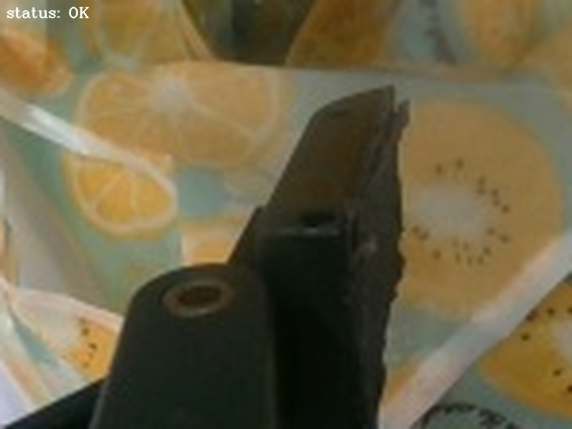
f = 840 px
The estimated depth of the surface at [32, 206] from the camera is 200 mm.
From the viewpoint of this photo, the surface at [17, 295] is 191 mm away.
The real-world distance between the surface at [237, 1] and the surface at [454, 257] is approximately 68 mm.
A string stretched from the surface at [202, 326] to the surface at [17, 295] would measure 131 mm.
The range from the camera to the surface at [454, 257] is 172 mm.
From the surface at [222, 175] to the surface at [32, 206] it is 50 mm.
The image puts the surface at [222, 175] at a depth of 174 mm.
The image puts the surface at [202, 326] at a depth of 69 mm.
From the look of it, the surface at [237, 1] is 171 mm from the camera.
